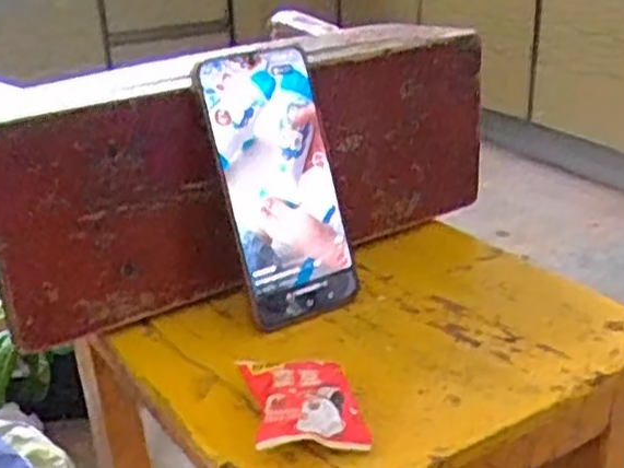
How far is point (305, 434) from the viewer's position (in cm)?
37.0

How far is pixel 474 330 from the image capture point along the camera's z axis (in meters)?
0.486

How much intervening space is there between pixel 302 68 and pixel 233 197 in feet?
0.315

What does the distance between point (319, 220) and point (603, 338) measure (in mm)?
181

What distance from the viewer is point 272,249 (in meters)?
0.481

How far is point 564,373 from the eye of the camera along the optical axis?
43.6cm

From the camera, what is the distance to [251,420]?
1.324ft

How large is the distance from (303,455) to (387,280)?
19.8cm

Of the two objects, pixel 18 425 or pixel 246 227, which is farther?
pixel 18 425

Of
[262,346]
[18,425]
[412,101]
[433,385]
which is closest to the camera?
[433,385]

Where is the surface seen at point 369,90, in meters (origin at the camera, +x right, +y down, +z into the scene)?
(0.041, -0.101, 0.567)

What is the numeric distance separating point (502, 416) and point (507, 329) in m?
0.091

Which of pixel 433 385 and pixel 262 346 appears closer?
pixel 433 385

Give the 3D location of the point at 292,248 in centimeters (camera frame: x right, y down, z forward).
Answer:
(-1.2, 0.9, 49.5)

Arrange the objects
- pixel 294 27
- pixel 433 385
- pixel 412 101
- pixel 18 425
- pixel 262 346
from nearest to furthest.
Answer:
pixel 433 385 < pixel 262 346 < pixel 412 101 < pixel 294 27 < pixel 18 425

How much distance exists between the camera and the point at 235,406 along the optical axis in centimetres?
41.6

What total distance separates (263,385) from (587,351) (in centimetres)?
18.7

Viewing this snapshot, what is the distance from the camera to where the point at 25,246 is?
438 mm

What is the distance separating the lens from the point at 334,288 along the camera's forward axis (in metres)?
0.506

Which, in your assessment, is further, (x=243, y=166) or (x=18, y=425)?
(x=18, y=425)

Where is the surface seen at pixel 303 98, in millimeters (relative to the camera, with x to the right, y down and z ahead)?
(-5, -84, 501)

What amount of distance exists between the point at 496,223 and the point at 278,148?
228.9 cm

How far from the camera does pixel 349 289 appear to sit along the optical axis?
0.510 m
